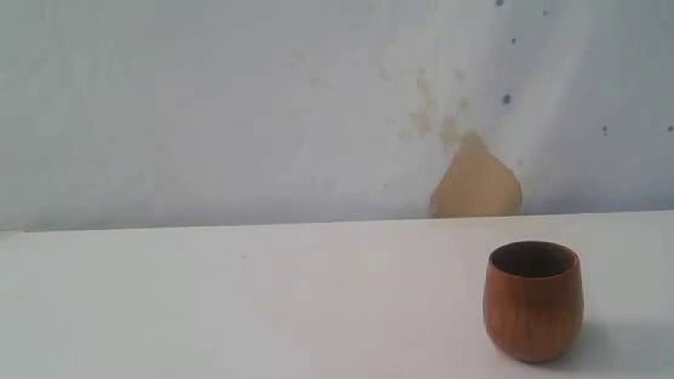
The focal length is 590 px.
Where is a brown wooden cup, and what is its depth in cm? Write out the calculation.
Pixel: (533, 300)
Opposite edges: (533, 241), (533, 363)
Size in pixels = 363 - 241 = 122 px
Real size ≈ 9.2 cm
Distance = focal length · real size / size in pixels = 590 · 9.2 / 122 = 44.5 cm
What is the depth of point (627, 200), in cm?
70.7
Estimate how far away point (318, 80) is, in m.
0.638
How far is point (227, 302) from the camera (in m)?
0.560
